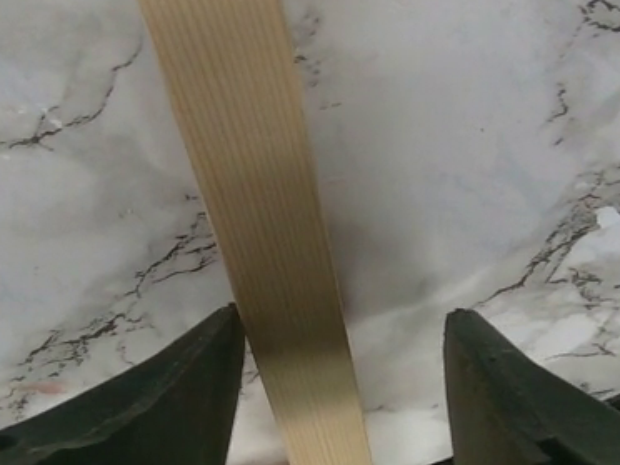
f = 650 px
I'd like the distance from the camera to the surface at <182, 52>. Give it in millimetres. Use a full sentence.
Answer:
Judging by eye, the surface at <182, 52> is 100 millimetres from the camera.
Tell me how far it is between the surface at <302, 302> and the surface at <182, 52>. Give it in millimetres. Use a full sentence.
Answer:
Measured in 3D, the distance from the surface at <302, 302> to the surface at <182, 52> is 54 millimetres.
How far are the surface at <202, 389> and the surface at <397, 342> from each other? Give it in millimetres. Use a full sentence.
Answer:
In the real scene, the surface at <202, 389> and the surface at <397, 342> are separated by 84 millimetres, point to point.
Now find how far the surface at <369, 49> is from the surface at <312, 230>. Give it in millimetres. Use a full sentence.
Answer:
Going straight from the surface at <312, 230> to the surface at <369, 49> covers 36 millimetres.
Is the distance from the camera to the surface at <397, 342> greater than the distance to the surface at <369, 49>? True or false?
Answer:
True.
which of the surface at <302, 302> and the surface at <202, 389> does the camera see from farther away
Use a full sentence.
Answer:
When the surface at <302, 302> and the surface at <202, 389> are compared by camera distance, the farther is the surface at <302, 302>.
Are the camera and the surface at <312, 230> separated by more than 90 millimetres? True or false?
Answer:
True.
